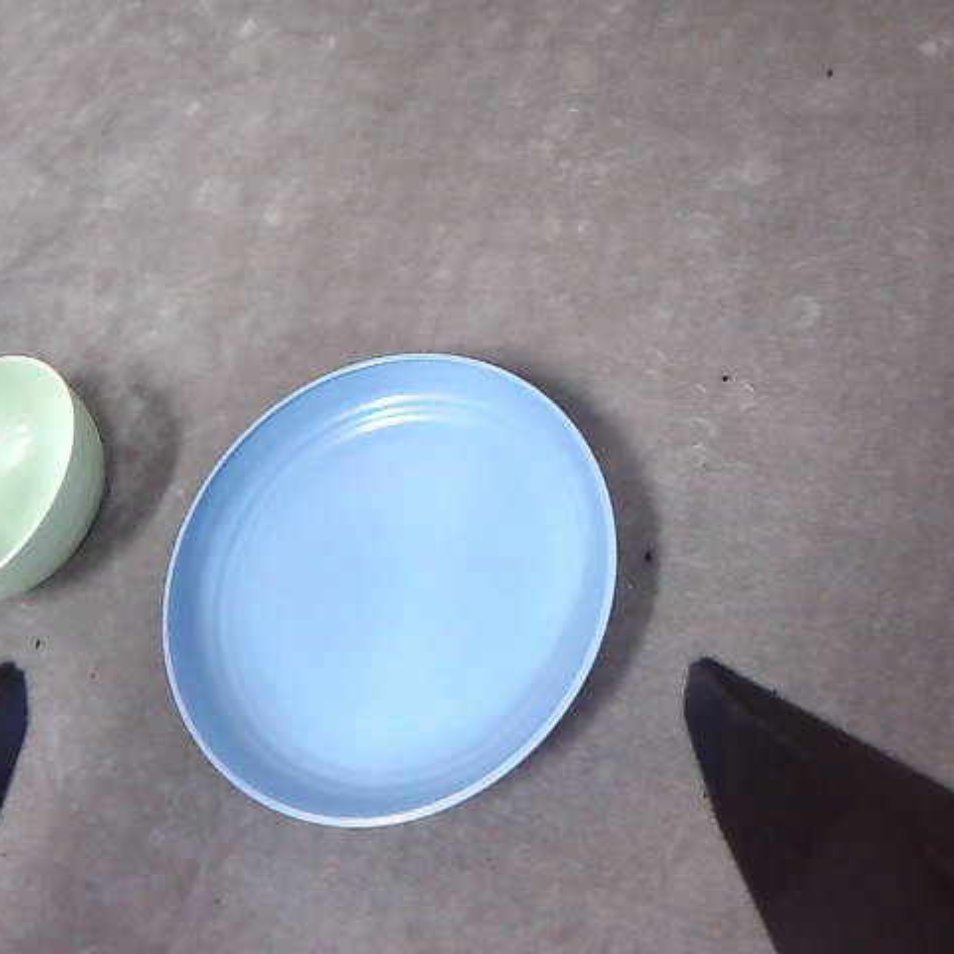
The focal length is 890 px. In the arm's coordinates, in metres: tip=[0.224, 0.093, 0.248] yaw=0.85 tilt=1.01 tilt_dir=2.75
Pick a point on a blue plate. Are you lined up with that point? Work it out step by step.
Blue plate: pixel (390, 585)
Going straight down, the gripper lands at: (675, 893)
Gap right in the picture ≈ -0.092 m
Gap up in the picture ≈ 0.121 m
Picture right, in the arm's axes = (cos(yaw), sin(yaw)) = (cos(0.85), sin(0.85)) = (0.660, 0.751)
Picture up, in the arm's axes = (-sin(yaw), cos(yaw)) = (-0.751, 0.660)
Move = gap right · picture right + gap up · picture up = -0.092 · (0.660, 0.751) + 0.121 · (-0.751, 0.660) = (-0.152, 0.011) m
New position = tip + move = (0.224, 0.093) + (-0.152, 0.011) = (0.072, 0.104) m
Distance to move = √((-0.152)² + 0.011²) = 0.152 m
Lined up (within 0.02 m)? 0.152 ≥ 0.02, so no
